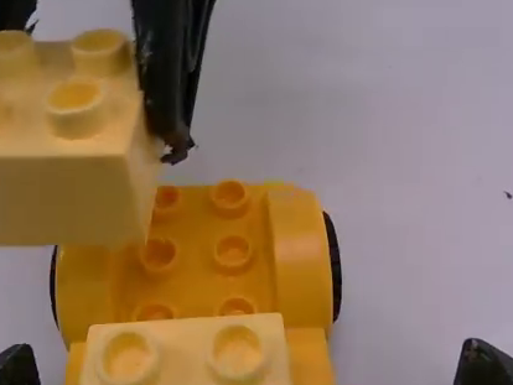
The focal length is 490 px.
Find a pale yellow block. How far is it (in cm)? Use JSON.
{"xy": [34, 151], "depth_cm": 6.5}
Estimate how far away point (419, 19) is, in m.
0.218
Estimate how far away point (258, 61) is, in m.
0.198
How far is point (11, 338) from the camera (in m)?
0.119
